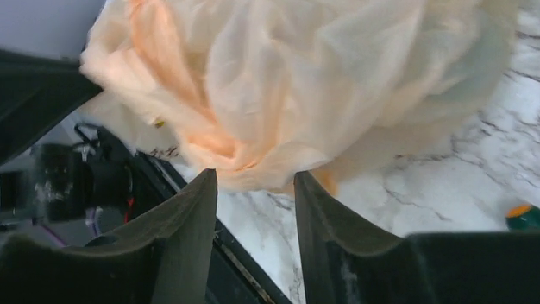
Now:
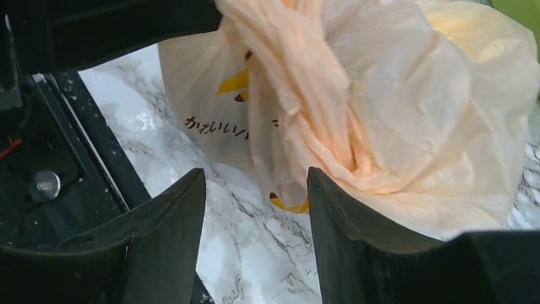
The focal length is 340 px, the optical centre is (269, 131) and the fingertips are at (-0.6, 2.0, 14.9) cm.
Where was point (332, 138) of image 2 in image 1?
[202, 136]
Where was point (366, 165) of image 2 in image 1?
[238, 145]
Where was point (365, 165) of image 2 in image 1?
[237, 145]
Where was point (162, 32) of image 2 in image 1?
[71, 103]
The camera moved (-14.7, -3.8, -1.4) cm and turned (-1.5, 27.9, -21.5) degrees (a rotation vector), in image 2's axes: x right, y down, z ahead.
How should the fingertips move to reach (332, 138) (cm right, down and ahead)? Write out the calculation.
In image 1: (202, 136)
Lens distortion: small
Without the rotation = (202, 136) rotated by (1.5, -27.9, 21.5) degrees = (4, 59)
Disparity in x = 4 - 332 = -328 px
Pixels from centre = 4 - 269 = -265 px
Depth = (focal length × move right - pixels from centre × move ahead) / disparity = (340 × (-14.7) - (-265) × (-1.4)) / (-328) = (-4998 - 371) / (-328) = -5369 / (-328) = 16.4 cm
Right of the camera = (x - centre x) × depth / focal length = (332 - 269) × 16.4 / 340 = 3.0 cm
Down from the camera = (y - centre y) × depth / focal length = (138 - 131) × 16.4 / 340 = 0.3 cm
From the fingertips = (right, down, depth) - fingertips = (3.0, 0.3, 16.4) - (-0.6, 2.0, 14.9) = (3.6, -1.7, 1.5) cm
Between the fingers? no
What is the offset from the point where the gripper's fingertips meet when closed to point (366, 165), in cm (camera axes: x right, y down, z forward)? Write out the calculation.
In image 1: (238, 145)
Lens distortion: small
Without the rotation = (238, 145) rotated by (1.5, -27.9, 21.5) degrees = (50, 88)
Disparity in x = 50 - 366 = -316 px
Pixels from centre = 50 - 269 = -219 px
Depth = (focal length × move right - pixels from centre × move ahead) / disparity = (340 × (-14.7) - (-219) × (-1.4)) / (-316) = (-4998 - 306.6) / (-316) = -5304.6 / (-316) = 16.8 cm
Right of the camera = (x - centre x) × depth / focal length = (366 - 269) × 16.8 / 340 = 4.8 cm
Down from the camera = (y - centre y) × depth / focal length = (165 - 131) × 16.8 / 340 = 1.7 cm
From the fingertips = (right, down, depth) - fingertips = (4.8, 1.7, 16.8) - (-0.6, 2.0, 14.9) = (5.4, -0.3, 1.9) cm
Between the fingers? no
